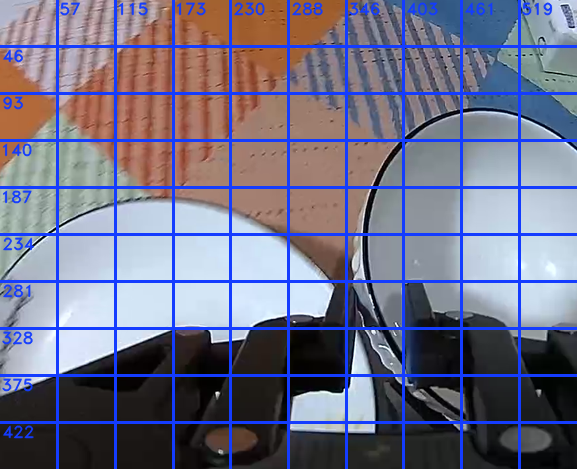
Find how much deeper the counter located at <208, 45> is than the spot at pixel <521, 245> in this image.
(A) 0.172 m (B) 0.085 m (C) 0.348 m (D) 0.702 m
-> A
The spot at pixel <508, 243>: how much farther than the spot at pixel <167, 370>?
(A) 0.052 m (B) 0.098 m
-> B
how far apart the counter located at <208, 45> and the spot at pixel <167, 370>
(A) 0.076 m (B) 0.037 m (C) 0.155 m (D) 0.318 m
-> D
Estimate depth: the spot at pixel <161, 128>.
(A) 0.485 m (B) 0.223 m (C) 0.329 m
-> C
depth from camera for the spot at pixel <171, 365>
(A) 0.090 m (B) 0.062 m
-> A
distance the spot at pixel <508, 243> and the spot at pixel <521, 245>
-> 0.005 m.
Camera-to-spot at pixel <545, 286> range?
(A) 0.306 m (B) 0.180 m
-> B
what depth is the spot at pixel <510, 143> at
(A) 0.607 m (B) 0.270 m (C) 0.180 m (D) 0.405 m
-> C
